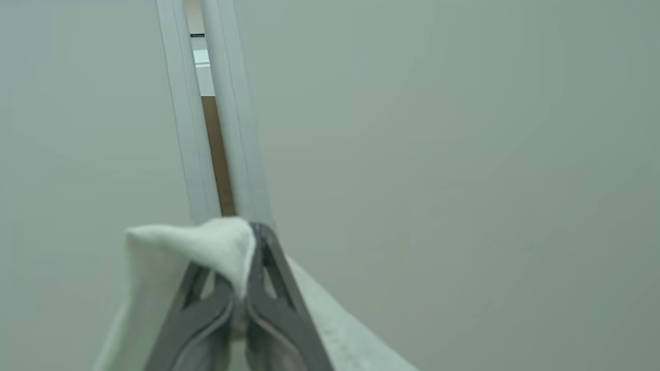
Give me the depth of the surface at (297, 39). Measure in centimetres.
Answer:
Roughly 48.5 centimetres.
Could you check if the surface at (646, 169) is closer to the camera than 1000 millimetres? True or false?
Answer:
True.
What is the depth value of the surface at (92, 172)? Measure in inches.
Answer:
Depth: 14.5 inches.
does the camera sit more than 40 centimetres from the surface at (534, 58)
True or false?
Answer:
True.
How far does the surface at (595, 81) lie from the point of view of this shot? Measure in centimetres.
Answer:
Roughly 65.8 centimetres.
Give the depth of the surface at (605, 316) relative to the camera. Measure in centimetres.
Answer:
Roughly 59.0 centimetres from the viewpoint.
